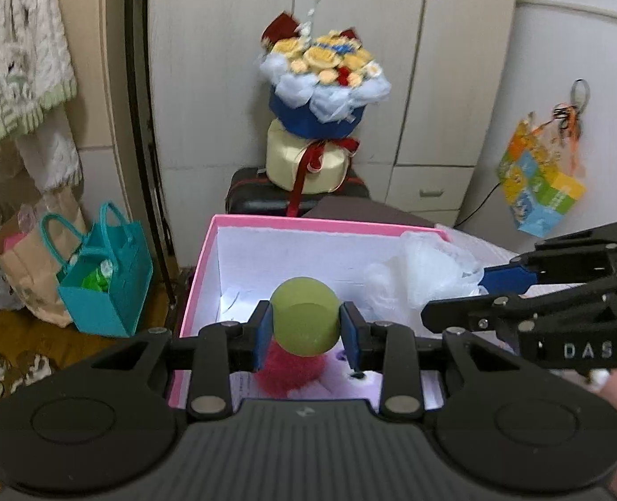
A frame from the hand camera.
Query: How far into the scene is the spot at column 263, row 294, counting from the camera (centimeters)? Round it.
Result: Roughly 32 centimeters.
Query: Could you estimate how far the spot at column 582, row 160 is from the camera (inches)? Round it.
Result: Depth: 23 inches.
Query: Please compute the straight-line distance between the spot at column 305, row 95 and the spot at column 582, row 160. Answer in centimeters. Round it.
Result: Roughly 70 centimeters.
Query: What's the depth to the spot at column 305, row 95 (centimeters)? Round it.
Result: It's about 53 centimeters away.
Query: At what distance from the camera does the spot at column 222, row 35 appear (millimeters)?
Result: It's 645 millimeters away.
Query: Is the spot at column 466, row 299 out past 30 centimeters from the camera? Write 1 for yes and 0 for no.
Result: 0
